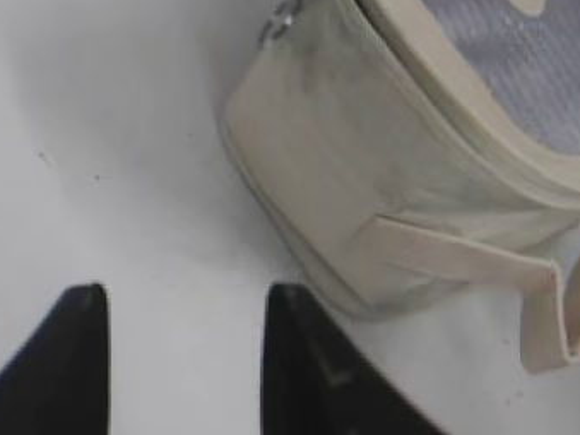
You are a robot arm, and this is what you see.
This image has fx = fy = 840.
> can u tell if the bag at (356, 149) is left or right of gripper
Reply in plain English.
The bag at (356, 149) lies to the gripper's right.
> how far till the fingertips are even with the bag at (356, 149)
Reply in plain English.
Projected onto the approach axis, the distance from the fingertips to the bag at (356, 149) comes to 19.8 cm.
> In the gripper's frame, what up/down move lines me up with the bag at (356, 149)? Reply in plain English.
The gripper's vertical error to the bag at (356, 149), expressed in its own frame, is 5.1 cm down.
